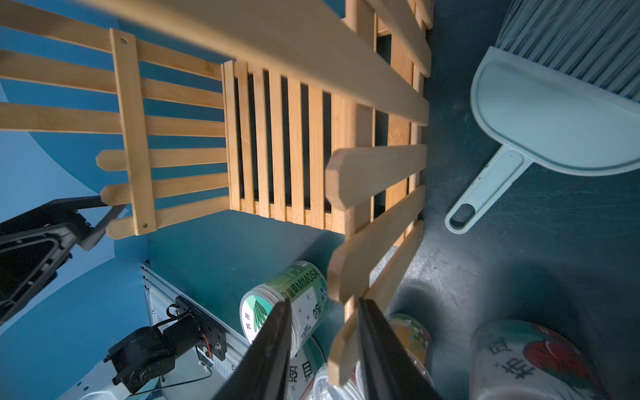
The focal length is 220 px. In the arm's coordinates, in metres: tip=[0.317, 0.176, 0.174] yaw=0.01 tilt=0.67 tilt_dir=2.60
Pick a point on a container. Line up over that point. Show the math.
Container: at (298, 284)
Going straight down, the gripper lands at: (411, 221)
Gap right in the image ≈ -0.117 m
Gap up in the image ≈ -0.083 m
Image right, in the arm's axes = (cos(yaw), sin(yaw)) = (cos(0.01), sin(0.01)) = (1.000, 0.010)
Image up, in the arm's axes = (-sin(yaw), cos(yaw)) = (-0.010, 1.000)
Move = gap right · image right + gap up · image up = -0.117 · (1.000, 0.010) + (-0.083) · (-0.010, 1.000) = (-0.116, -0.084) m
Goal = tip + move = (0.317, 0.176) + (-0.116, -0.084) = (0.201, 0.092) m
Length of the move = √((-0.116)² + (-0.084)²) = 0.143 m
Lined up before the move (within 0.02 m)? 0.143 ≥ 0.02, so no
